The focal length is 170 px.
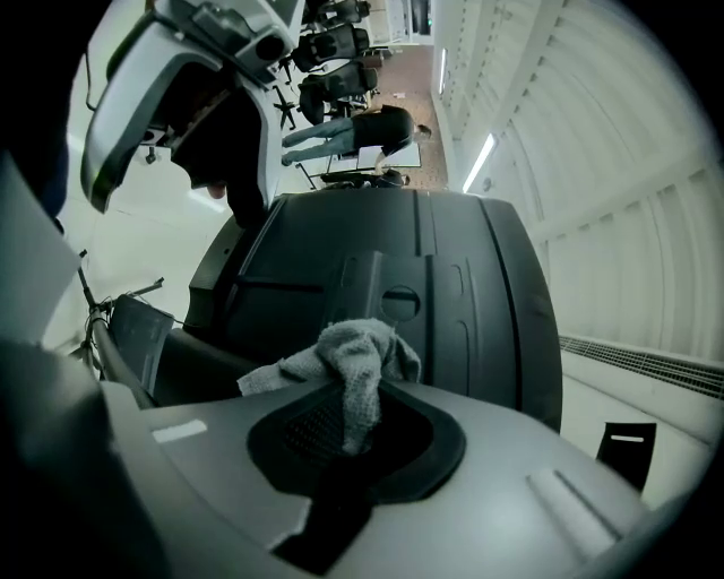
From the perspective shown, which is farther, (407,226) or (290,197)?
(290,197)

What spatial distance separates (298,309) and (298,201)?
28.1 centimetres

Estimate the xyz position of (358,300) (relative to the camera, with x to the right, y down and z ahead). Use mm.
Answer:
(-4, 10, 133)

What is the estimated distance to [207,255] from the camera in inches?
11.33

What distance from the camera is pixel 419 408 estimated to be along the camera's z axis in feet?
0.209

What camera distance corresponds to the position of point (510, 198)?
1.651m

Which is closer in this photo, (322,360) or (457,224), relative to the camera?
(322,360)

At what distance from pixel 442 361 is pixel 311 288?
0.200 metres

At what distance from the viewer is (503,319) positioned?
0.191 metres

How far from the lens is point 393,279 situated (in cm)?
13.9

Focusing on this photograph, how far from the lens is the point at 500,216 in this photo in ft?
0.936

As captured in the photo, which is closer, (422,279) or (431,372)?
(431,372)

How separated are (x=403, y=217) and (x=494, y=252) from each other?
0.169 metres

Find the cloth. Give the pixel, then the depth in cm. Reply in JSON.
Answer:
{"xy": [360, 351], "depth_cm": 9.8}

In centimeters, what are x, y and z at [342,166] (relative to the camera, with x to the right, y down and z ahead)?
(-43.3, -246.6, 305.1)

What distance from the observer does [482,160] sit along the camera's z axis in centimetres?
162.3

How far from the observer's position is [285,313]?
23.4 centimetres

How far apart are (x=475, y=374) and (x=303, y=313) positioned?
0.210 metres
